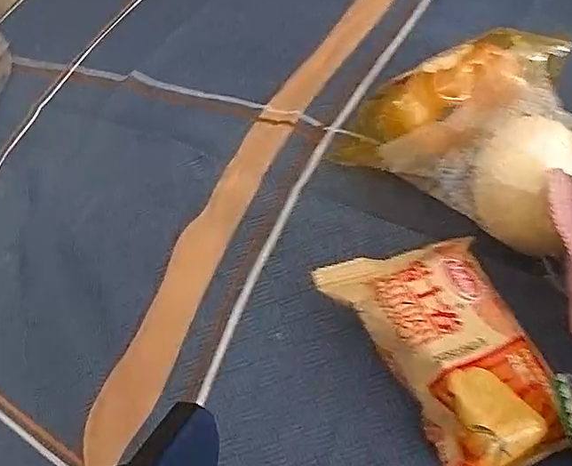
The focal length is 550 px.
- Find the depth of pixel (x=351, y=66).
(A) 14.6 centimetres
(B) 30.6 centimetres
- B
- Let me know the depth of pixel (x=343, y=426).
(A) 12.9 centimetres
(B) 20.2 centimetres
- B
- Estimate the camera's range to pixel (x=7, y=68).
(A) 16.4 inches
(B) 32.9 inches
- A
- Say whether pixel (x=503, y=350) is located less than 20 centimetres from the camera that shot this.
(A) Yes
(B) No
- A
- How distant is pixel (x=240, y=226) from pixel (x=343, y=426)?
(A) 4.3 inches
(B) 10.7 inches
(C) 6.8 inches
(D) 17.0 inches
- A
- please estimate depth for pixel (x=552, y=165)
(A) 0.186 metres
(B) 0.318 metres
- A
